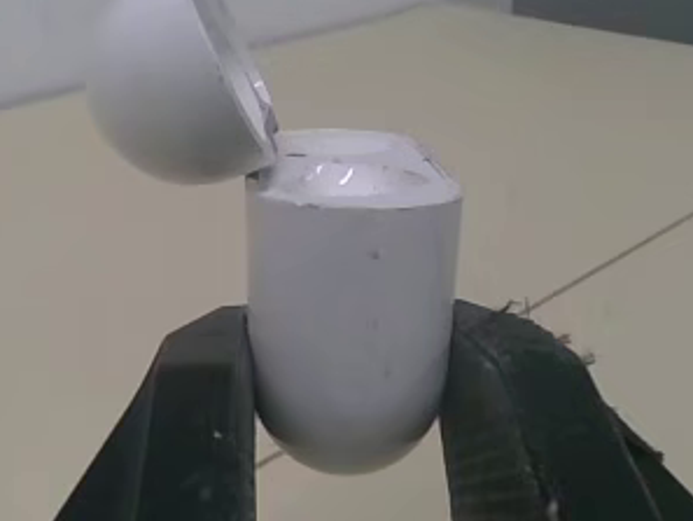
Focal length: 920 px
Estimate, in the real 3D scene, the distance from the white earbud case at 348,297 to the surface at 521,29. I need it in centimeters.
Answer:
Roughly 75.7 cm.
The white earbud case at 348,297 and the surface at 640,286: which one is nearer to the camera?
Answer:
The white earbud case at 348,297 sits closer.
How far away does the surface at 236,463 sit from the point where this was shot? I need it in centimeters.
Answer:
6.9 cm, roughly.
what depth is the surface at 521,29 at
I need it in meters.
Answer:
That's 0.795 m.
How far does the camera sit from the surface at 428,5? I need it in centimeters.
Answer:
Its depth is about 87.9 cm.
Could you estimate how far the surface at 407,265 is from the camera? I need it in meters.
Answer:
Its depth is about 0.081 m.
